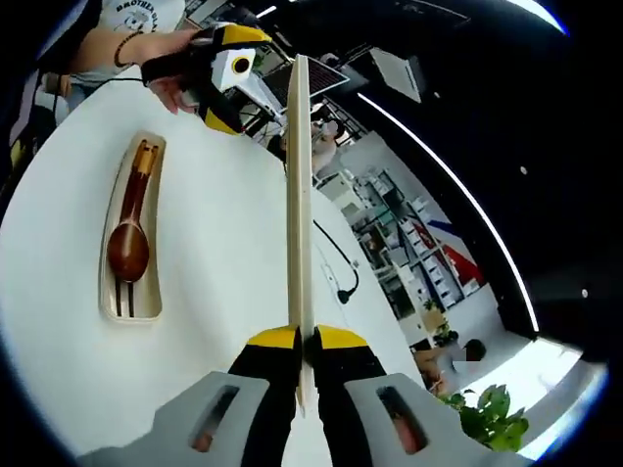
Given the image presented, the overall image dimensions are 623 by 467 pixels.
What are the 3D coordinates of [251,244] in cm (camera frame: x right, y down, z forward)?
(-9.2, 1.6, 30.7)

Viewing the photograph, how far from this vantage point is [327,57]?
1.348 metres

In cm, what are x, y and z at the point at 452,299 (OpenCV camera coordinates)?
(299.6, 139.7, 350.4)

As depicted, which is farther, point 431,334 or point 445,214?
point 445,214

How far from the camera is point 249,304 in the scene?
23.4cm

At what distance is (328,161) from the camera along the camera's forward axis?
212.5cm

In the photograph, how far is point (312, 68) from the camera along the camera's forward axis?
1.854 feet

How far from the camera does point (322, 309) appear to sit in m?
0.375

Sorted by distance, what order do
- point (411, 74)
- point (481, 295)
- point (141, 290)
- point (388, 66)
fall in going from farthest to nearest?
point (481, 295), point (388, 66), point (411, 74), point (141, 290)

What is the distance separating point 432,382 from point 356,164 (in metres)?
5.255

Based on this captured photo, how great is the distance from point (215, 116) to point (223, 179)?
20.2 centimetres

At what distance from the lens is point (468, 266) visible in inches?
139.55

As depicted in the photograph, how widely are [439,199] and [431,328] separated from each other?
3.311 m

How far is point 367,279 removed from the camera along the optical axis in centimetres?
81.8

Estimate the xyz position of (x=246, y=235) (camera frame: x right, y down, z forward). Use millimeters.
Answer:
(-101, 3, 309)

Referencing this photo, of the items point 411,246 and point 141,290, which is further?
point 411,246

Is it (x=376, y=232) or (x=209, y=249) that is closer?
(x=209, y=249)

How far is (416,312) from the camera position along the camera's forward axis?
7.363 feet

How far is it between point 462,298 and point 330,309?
178.96 inches

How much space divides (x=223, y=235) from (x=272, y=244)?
0.365 feet

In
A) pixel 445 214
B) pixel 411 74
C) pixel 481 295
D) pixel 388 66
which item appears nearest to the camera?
pixel 411 74

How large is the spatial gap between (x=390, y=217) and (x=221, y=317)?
382.4 cm

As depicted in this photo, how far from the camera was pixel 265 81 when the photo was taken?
621mm
